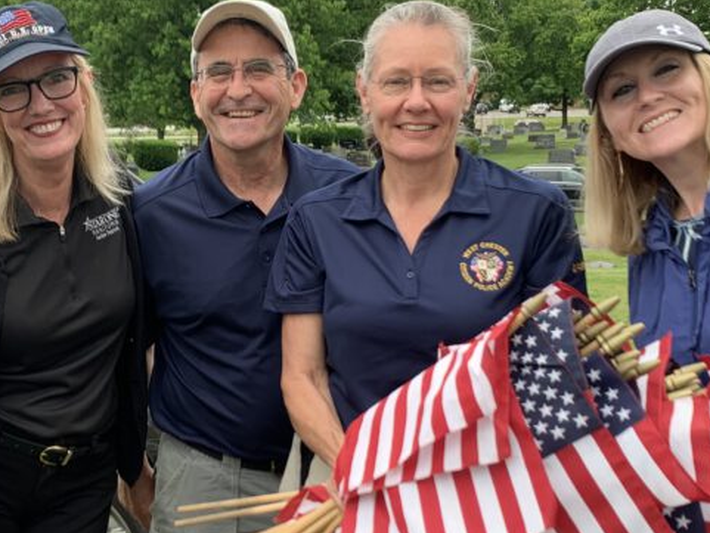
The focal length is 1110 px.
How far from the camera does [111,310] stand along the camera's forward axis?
2726 millimetres

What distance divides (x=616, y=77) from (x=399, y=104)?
458 mm

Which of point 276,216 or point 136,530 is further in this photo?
point 136,530

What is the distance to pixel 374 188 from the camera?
2.59 meters

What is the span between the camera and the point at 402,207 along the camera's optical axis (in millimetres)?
2557

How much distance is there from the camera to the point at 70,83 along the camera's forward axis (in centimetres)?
276

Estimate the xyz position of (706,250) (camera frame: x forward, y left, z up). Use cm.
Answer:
(220, -67, 3)

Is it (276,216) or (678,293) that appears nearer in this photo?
(678,293)

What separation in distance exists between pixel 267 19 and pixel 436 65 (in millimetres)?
572

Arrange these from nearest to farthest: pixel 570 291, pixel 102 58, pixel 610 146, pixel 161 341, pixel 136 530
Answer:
1. pixel 570 291
2. pixel 610 146
3. pixel 161 341
4. pixel 136 530
5. pixel 102 58

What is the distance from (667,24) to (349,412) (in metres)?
1.03

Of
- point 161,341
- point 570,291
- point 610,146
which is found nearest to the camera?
point 570,291

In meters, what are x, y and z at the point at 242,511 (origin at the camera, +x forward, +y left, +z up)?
(2.20, 0.23, -0.49)

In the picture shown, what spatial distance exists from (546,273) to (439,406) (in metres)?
0.65

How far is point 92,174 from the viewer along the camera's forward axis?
2.86 m

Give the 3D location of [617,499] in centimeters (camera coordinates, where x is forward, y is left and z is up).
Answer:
(195, -45, -40)

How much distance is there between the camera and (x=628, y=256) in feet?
7.96

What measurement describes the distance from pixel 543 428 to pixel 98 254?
4.25 ft

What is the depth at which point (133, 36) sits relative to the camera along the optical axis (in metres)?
29.7

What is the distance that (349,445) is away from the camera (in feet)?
6.88

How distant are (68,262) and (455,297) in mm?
974

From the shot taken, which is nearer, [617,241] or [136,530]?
[617,241]

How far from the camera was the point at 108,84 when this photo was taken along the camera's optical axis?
3010cm
